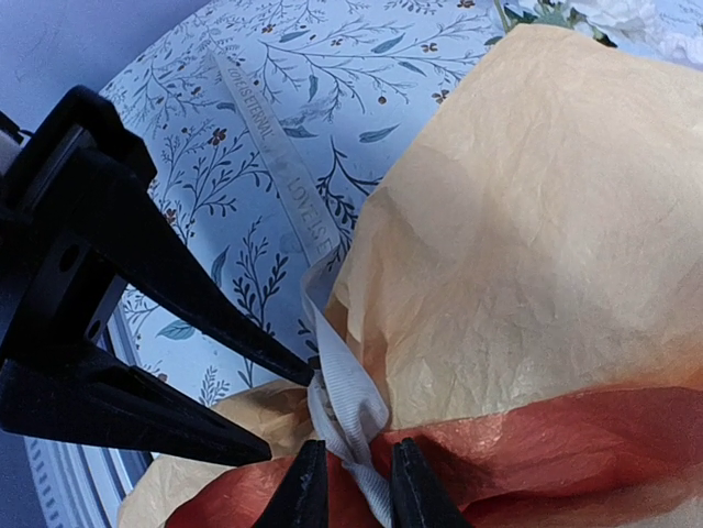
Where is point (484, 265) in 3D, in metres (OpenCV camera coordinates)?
(0.038, 0.001, 0.103)

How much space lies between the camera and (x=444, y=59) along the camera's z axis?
24.5 centimetres

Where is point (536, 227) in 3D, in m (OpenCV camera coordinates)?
(0.049, -0.009, 0.091)

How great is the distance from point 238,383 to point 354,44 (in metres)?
0.28

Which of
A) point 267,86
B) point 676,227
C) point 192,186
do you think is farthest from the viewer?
point 267,86

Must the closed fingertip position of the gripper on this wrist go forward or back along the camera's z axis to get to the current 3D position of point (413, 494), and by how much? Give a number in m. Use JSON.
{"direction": "back", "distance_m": 0.028}

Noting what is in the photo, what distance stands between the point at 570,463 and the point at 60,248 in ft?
0.47

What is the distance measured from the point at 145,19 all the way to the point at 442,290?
2.071 feet

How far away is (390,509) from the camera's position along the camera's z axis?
0.08m

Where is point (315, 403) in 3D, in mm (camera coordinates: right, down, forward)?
(-11, 43, 108)

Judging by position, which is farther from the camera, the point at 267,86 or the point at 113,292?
the point at 267,86

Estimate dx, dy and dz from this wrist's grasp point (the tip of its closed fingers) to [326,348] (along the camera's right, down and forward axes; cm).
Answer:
(-0.9, -2.7, 1.6)

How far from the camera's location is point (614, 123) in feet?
0.27

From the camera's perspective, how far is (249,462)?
0.10 m

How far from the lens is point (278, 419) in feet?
0.44

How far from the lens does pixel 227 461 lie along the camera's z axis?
3.62 inches

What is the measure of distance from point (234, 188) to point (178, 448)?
19.6 cm

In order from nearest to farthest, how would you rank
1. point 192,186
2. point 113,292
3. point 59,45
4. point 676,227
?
point 676,227
point 113,292
point 192,186
point 59,45

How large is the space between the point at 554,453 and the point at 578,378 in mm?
22

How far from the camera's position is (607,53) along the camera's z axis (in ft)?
0.30

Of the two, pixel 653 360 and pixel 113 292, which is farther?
pixel 113 292

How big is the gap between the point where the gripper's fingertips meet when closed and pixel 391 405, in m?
0.02

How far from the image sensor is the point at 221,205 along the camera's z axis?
245 millimetres

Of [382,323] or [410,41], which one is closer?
[382,323]

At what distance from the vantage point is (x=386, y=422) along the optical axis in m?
0.10

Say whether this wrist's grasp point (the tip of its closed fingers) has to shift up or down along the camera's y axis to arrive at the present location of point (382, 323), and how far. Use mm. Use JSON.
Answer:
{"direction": "up", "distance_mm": 32}

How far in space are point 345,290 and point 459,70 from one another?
7.64 inches
